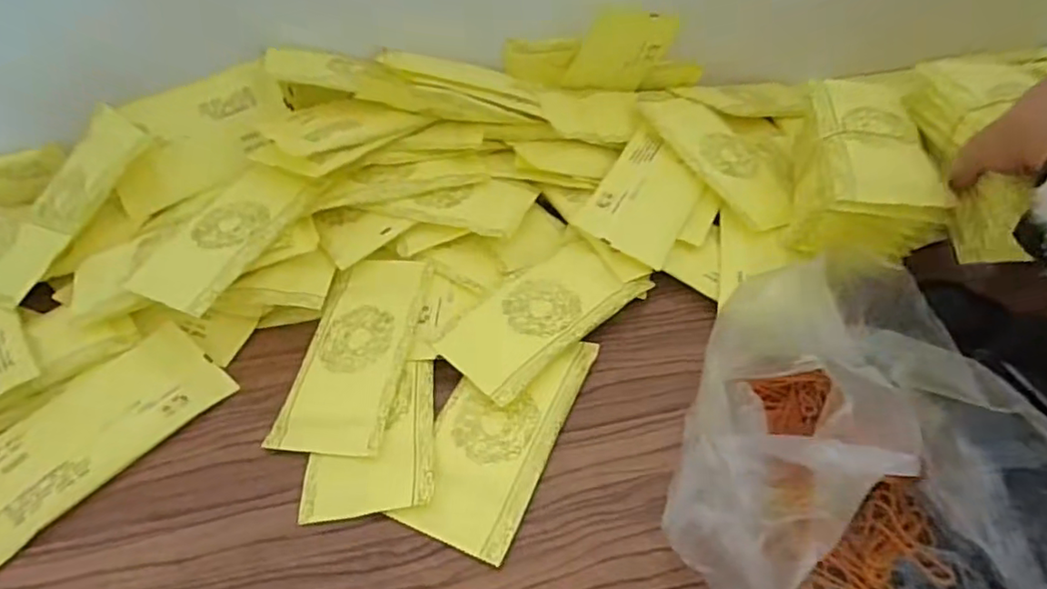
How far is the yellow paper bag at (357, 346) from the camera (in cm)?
45.1
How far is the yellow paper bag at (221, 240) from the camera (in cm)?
48.8
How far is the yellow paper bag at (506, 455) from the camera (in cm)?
40.6
